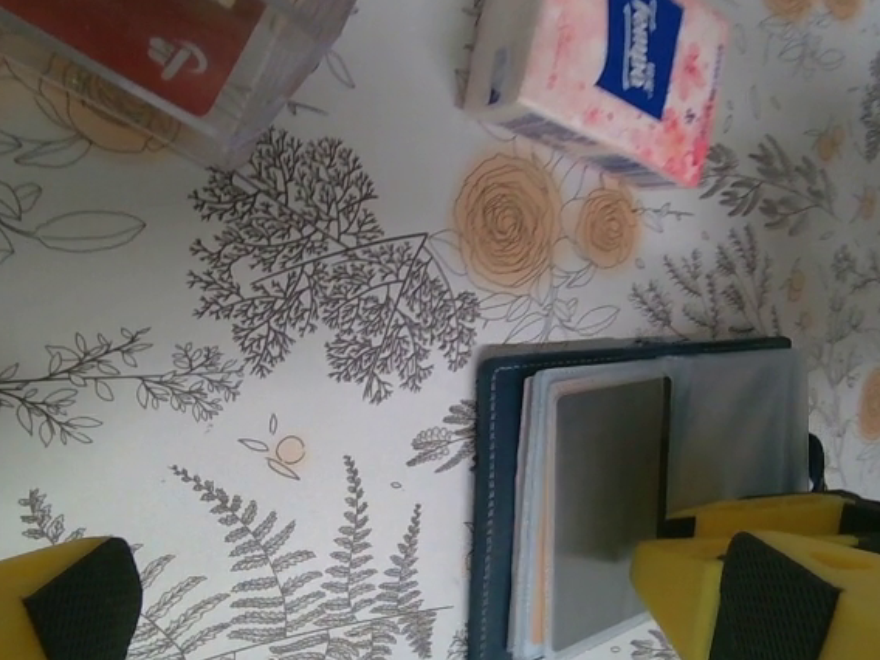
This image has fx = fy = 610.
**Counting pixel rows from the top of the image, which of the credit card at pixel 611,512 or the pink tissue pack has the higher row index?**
the credit card

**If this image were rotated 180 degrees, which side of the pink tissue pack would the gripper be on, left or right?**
right

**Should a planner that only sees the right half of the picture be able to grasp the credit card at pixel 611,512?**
yes

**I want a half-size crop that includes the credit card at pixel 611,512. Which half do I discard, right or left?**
left

